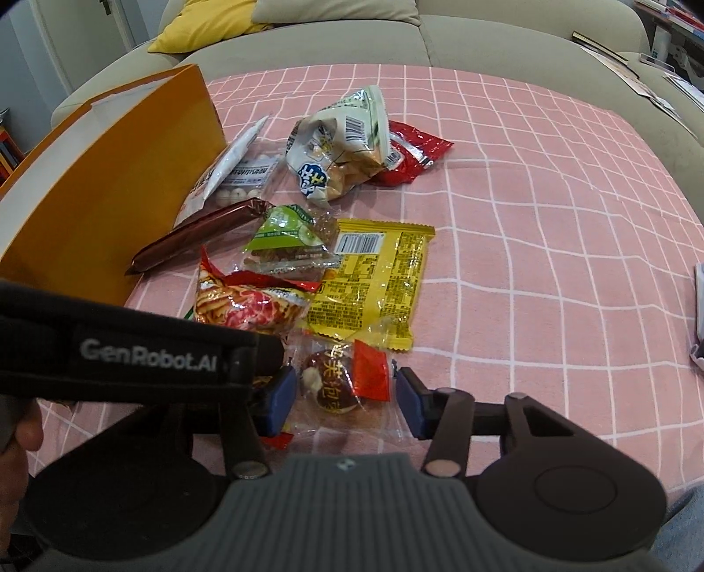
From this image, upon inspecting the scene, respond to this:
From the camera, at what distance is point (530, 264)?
0.204 metres

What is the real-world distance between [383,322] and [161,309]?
0.160m

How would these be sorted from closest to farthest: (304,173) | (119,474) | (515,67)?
1. (119,474)
2. (304,173)
3. (515,67)

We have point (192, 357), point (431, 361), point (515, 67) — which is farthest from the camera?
point (515, 67)

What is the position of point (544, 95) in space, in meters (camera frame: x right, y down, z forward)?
(0.289, -0.294, 0.353)

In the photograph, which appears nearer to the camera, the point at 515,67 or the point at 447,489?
the point at 447,489

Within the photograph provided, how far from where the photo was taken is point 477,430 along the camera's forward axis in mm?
85

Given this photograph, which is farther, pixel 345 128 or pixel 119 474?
pixel 345 128

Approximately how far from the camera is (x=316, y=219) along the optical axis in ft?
0.706

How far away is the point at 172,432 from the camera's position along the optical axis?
0.066m

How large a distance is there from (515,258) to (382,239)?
9.5 centimetres

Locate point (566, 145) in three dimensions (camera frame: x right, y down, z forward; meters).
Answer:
(0.247, -0.169, 0.281)

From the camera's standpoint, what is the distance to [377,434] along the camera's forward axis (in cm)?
15.0

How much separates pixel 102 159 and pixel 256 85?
1.115ft

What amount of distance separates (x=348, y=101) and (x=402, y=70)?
0.857ft

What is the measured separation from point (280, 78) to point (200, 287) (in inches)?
16.66

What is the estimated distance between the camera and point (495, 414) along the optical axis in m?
0.084

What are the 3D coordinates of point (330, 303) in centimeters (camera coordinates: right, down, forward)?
(-0.9, 0.4, 18.6)

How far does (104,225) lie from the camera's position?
0.191 m

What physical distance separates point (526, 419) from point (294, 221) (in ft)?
0.529

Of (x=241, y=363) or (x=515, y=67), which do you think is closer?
(x=241, y=363)

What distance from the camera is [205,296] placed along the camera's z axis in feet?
0.513

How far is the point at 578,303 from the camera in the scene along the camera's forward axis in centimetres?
18.5
